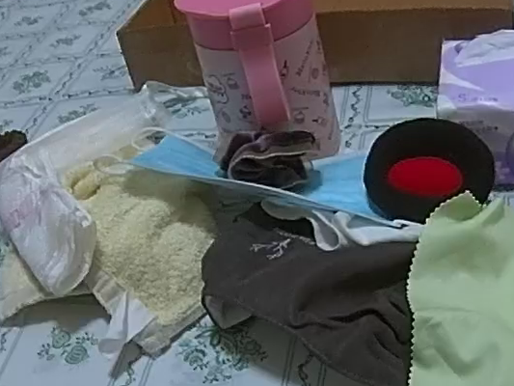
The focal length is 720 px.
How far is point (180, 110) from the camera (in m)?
0.60
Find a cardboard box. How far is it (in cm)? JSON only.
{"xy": [372, 21], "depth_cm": 53.2}
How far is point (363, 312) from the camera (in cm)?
35.6
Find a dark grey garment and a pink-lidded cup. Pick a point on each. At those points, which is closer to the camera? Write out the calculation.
Dark grey garment: pixel (345, 308), depth: about 36.0 cm
Pink-lidded cup: pixel (249, 12), depth: about 41.4 cm
Depths: 36.0 < 41.4
Answer: dark grey garment
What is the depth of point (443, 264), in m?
0.38
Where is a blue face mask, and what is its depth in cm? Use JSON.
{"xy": [179, 160], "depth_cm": 47.1}
